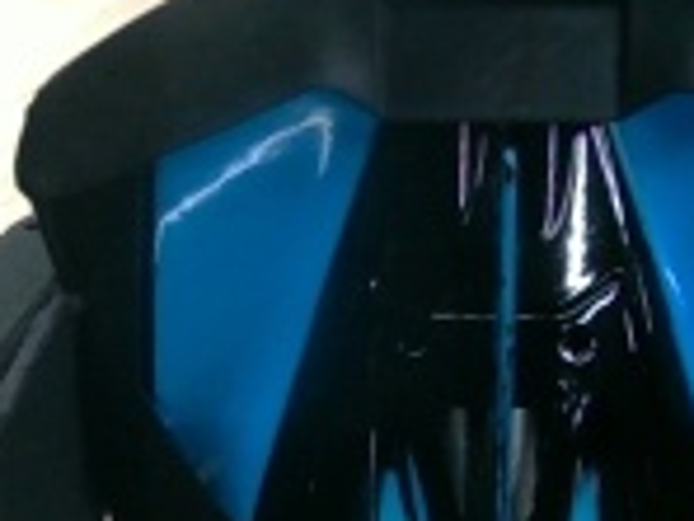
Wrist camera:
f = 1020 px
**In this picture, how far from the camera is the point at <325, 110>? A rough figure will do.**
73 millimetres

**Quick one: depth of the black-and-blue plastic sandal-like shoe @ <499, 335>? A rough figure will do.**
75 millimetres

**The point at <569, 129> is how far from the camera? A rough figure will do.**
71 millimetres

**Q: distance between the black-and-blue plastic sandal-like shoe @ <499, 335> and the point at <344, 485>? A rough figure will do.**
17 millimetres

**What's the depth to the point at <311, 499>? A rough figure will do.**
79 millimetres

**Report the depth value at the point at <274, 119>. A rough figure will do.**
74 millimetres

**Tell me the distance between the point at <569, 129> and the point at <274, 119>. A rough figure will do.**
21 millimetres

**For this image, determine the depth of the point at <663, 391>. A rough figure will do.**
75 millimetres

